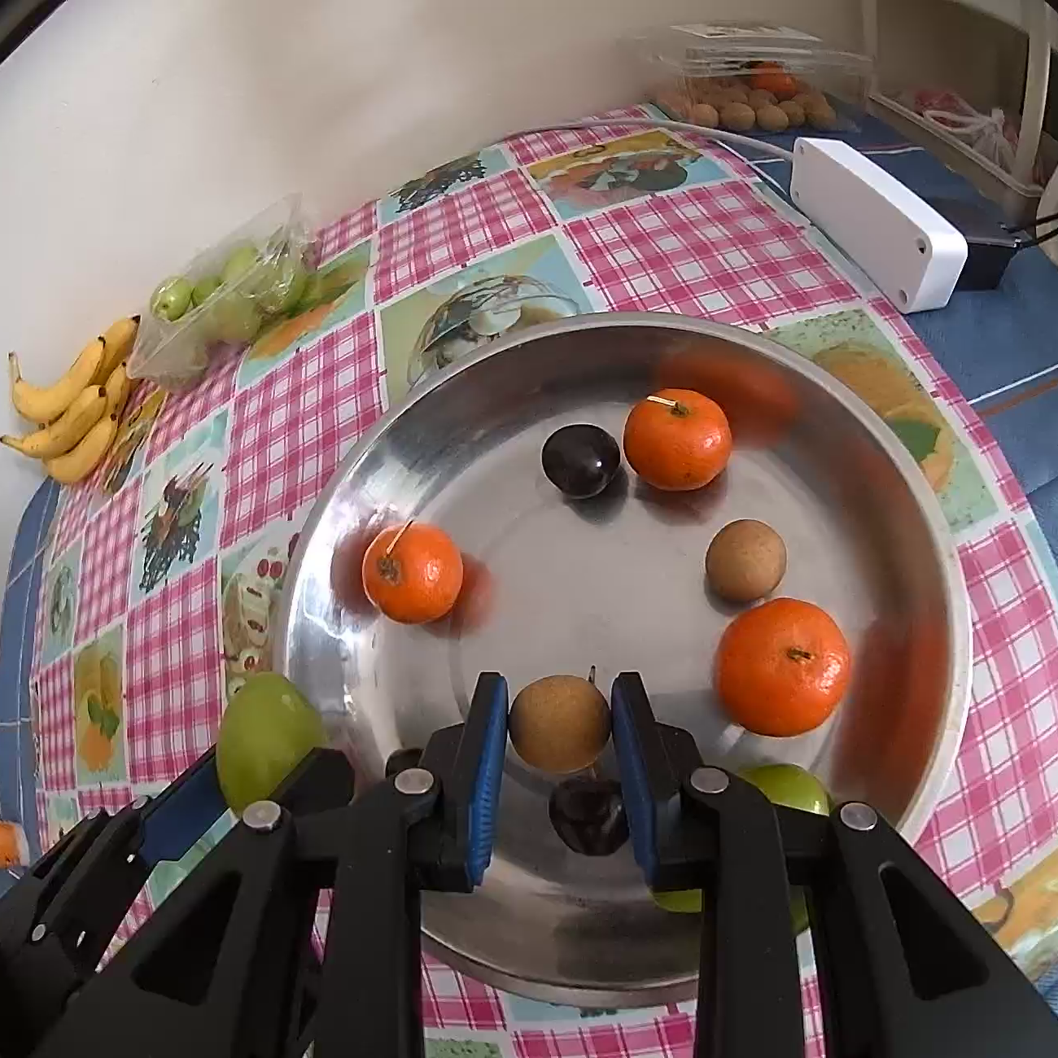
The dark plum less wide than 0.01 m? No
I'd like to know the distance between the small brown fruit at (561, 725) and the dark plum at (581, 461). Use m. About 0.092 m
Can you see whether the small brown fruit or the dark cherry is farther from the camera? The dark cherry
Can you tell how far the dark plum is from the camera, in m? About 0.167 m
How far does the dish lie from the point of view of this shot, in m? About 0.114 m
